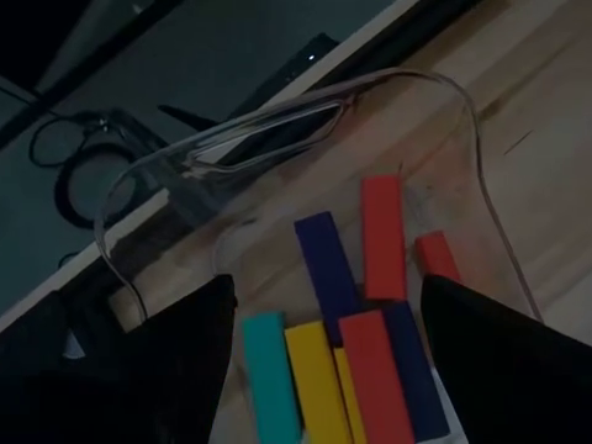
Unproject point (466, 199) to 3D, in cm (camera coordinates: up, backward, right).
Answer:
(1.5, -25.3, 10.9)

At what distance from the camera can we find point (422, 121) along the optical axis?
0.267 m

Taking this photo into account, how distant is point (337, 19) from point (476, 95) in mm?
1100

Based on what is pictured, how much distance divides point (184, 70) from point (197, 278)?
3.857 feet

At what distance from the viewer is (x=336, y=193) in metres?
0.267

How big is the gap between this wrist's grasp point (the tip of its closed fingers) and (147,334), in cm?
5.4

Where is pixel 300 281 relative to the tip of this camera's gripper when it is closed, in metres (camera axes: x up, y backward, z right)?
(-0.019, -0.151, -0.008)

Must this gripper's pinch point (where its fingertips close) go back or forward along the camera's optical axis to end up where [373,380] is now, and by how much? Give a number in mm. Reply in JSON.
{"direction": "forward", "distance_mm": 103}

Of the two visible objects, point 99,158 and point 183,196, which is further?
point 99,158

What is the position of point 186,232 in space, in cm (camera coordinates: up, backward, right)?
(-0.7, -27.8, -7.6)

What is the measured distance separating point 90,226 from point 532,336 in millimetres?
1350

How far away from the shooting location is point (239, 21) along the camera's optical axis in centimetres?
128.3

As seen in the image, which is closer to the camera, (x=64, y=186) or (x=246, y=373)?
(x=246, y=373)

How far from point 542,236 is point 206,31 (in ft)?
4.282

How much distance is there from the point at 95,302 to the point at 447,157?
0.251m

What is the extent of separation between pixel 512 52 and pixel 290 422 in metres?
0.275

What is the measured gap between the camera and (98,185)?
125.7cm

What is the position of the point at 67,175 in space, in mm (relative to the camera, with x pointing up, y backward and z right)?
(149, -1284, -737)

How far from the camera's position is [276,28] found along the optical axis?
1254 mm

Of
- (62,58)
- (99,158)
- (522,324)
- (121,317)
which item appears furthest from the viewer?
(62,58)

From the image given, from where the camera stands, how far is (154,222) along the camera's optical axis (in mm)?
269

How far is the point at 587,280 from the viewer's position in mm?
232

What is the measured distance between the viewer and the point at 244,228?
273 mm

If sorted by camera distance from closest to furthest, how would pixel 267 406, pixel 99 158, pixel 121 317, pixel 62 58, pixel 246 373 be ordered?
1. pixel 267 406
2. pixel 246 373
3. pixel 121 317
4. pixel 99 158
5. pixel 62 58

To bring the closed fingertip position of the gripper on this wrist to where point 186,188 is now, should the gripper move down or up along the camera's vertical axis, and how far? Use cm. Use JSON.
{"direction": "up", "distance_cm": 4.2}

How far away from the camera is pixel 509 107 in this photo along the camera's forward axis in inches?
10.18

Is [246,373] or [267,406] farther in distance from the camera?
[246,373]
